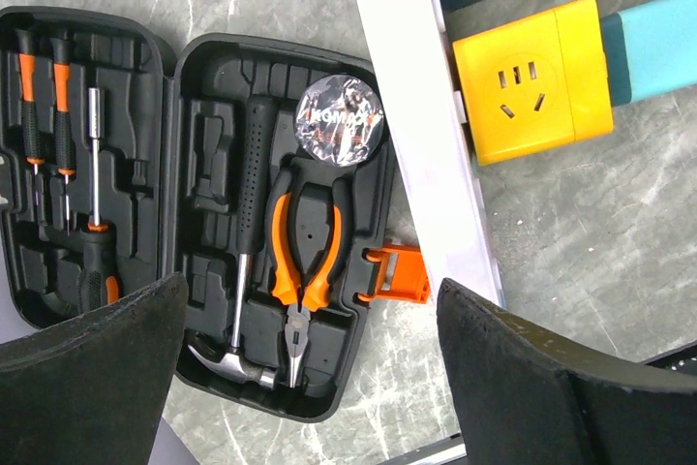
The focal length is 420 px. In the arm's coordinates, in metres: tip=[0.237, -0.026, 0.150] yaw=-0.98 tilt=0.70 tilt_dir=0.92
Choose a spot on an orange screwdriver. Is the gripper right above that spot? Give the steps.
Orange screwdriver: at (26, 38)
Where the gripper would land: (368, 222)
Gap right in the image ≈ -0.241 m
Gap up in the image ≈ 0.115 m
Image right, in the arm's axes = (cos(yaw), sin(yaw)) = (cos(-0.98), sin(-0.98)) = (0.557, -0.830)
Image up, in the arm's axes = (-sin(yaw), cos(yaw)) = (0.830, 0.557)
Move = gap right × image right + gap up × image up = -0.241 × (0.557, -0.830) + 0.115 × (0.830, 0.557) = (-0.039, 0.264) m
New position = tip + move = (0.237, -0.026) + (-0.039, 0.264) = (0.198, 0.238) m
Length of the move = √((-0.039)² + 0.264²) = 0.267 m
Lined up (within 0.02 m)? 0.267 ≥ 0.02, so no
